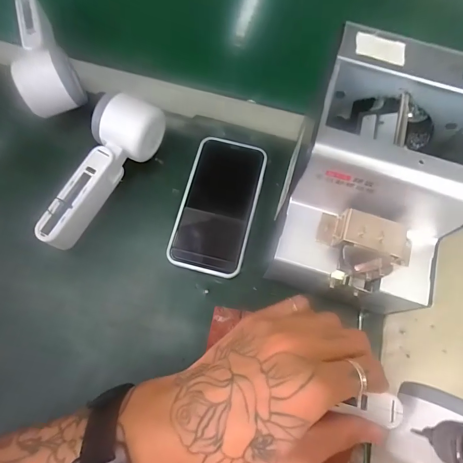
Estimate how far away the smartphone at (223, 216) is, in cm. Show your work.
Edges: (232, 141), (199, 272)
Actual size parallel to the image plane ≈ 14.0 cm
Size in the image = √((232 - 199)² + (272 - 141)²) = 135 px
Focal length ≈ 350 px
Distance = focal length · actual size / size in the image = 350 · 14.0 / 135 = 36.3 cm
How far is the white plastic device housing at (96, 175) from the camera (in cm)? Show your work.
Edges: (141, 99), (65, 250)
Actual size parallel to the image plane ≈ 16.8 cm
Size in the image = √((141 - 65)² + (250 - 99)²) = 169 px
Distance = focal length · actual size / size in the image = 350 · 16.8 / 169 = 34.8 cm
